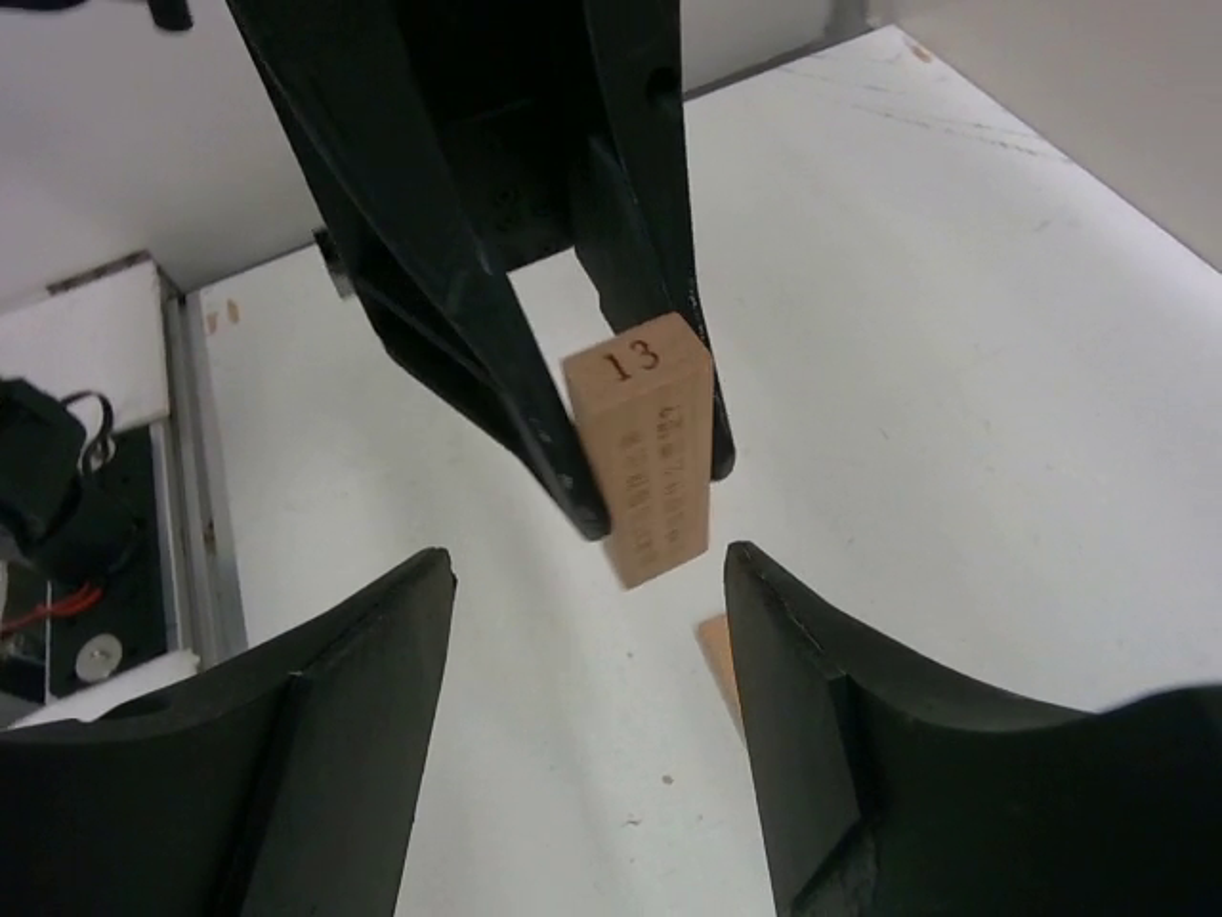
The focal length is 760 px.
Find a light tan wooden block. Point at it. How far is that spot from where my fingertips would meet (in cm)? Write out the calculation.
Where the fingertips would meet: pixel (588, 562), depth ≈ 14.9 cm
Light tan wooden block: pixel (638, 386), depth ≈ 14.1 cm
Forward = object depth - fingertip depth = 14.1 - 14.9 = -0.8 cm
Right of the fingertips ≈ 1.0 cm
Down from the fingertips ≈ -3.4 cm
Straight-line distance = √(forward² + right² + down²) = √((-0.8)² + 1.0² + (-3.4)²) = 3.6 cm
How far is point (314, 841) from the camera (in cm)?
8.2
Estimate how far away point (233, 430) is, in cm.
56.5
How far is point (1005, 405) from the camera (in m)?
0.48
